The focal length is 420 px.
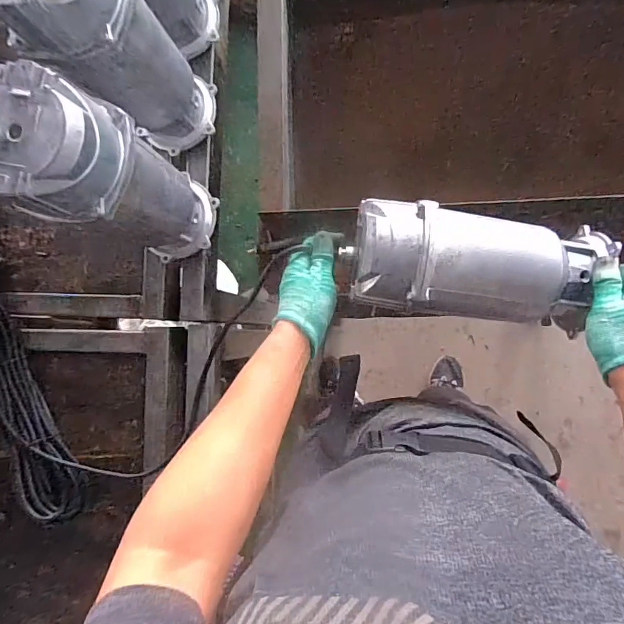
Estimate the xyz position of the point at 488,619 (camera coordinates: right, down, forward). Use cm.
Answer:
(9.1, 15.7, 20.8)

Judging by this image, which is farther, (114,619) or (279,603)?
(114,619)

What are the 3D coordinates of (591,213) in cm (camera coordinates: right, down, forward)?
(41.4, -14.5, 58.7)

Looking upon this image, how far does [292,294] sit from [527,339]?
3.950ft

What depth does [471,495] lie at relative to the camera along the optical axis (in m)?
0.311

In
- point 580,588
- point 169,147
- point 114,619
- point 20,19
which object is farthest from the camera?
point 169,147

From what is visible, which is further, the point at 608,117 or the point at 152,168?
the point at 608,117

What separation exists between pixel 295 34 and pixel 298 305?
57.4 centimetres

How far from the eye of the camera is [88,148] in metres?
0.398

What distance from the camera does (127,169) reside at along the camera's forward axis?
444mm

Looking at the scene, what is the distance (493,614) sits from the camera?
8.27 inches

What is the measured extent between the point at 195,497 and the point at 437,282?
312 mm

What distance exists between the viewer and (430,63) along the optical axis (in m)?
0.770

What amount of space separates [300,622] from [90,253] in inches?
25.74

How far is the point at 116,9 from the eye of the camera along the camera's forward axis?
1.462ft

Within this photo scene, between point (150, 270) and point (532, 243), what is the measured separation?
55.2cm

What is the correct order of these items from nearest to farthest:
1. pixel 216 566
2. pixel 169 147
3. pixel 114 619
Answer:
pixel 114 619
pixel 216 566
pixel 169 147

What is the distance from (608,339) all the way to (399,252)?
23.5cm

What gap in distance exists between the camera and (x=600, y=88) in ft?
2.308

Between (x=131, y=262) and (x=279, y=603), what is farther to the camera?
(x=131, y=262)

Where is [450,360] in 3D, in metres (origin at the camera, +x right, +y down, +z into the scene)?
(0.455, 0.159, 1.332)

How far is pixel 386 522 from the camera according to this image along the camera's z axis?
11.75 inches

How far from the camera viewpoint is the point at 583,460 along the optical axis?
4.221ft
